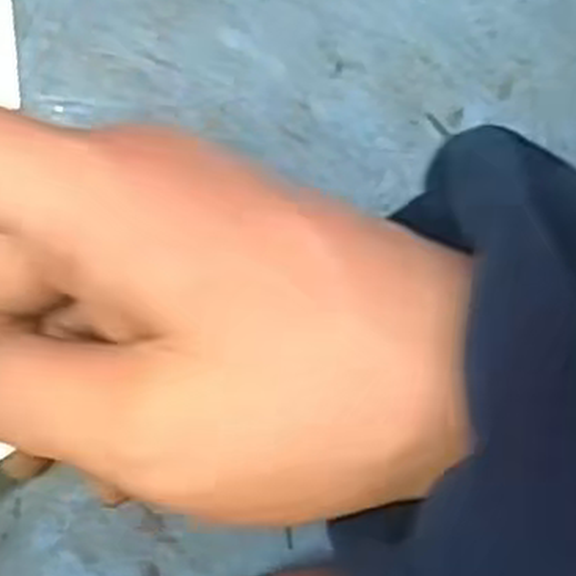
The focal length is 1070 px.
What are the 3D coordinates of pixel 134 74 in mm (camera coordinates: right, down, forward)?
(-42, -59, 291)

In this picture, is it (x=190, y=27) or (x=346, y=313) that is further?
(x=190, y=27)

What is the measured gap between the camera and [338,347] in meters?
0.198

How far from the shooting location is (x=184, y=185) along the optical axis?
0.203 m

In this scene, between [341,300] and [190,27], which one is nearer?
[341,300]

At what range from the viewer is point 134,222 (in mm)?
201

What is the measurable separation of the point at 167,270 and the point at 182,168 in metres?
0.021

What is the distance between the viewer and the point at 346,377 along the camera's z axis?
0.198 m

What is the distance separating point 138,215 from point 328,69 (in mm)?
110

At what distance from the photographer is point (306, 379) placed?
0.197m

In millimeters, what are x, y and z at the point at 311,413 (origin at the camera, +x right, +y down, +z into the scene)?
(4, 23, 197)

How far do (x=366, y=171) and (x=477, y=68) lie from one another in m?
0.041

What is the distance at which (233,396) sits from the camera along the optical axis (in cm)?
19.6

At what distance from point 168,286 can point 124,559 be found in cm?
12.6

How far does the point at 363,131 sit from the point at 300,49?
1.10 inches

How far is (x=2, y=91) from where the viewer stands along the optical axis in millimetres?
291

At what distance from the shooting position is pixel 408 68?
293mm

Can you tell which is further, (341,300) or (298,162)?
(298,162)

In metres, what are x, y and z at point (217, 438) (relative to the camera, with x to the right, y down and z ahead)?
(-0.013, 0.028, 0.195)

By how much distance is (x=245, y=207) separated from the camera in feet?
0.672
